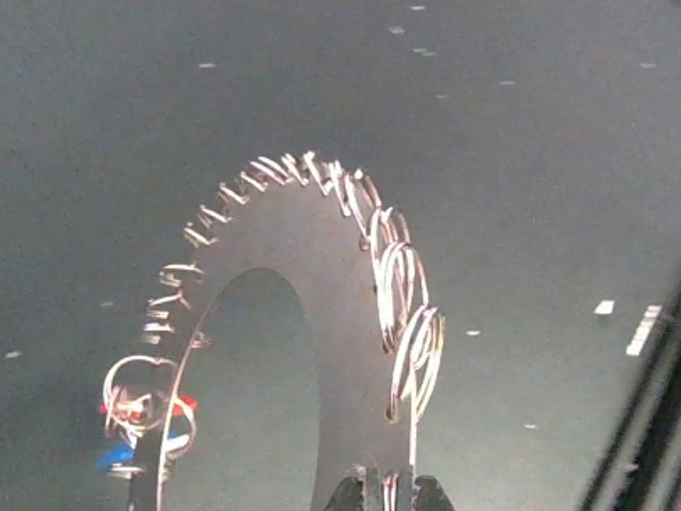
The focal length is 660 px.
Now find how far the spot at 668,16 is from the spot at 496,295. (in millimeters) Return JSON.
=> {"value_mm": 333}
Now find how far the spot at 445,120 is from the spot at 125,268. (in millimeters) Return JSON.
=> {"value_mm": 222}
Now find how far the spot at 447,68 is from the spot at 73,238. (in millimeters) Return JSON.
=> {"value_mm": 264}
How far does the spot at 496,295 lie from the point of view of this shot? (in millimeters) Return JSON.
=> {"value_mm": 388}
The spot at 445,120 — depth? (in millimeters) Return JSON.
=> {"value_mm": 434}
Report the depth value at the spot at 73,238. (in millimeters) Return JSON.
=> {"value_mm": 339}
